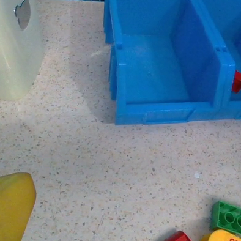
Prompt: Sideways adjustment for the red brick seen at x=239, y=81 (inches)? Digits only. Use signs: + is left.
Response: -6.3

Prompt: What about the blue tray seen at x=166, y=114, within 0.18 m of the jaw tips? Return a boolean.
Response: false

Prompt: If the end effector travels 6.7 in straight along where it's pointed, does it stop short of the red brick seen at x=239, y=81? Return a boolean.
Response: true

